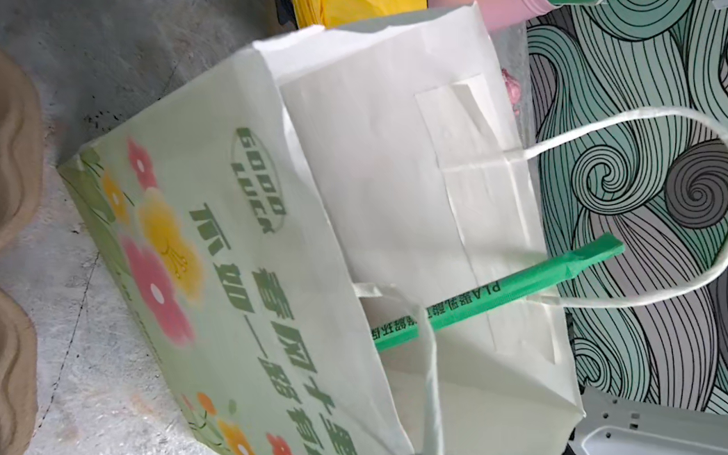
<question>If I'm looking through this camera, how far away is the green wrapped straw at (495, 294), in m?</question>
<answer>0.229 m, roughly.</answer>
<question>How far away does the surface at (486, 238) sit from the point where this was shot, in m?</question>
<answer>0.246 m, roughly.</answer>
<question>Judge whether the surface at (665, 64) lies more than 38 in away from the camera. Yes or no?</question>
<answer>No.</answer>
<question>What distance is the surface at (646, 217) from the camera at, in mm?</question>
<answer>About 724 mm from the camera.</answer>
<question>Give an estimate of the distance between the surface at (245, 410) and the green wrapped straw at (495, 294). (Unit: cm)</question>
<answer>Around 14.2 cm.</answer>
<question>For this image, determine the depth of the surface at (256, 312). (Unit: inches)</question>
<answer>I'd estimate 7.5 in.</answer>
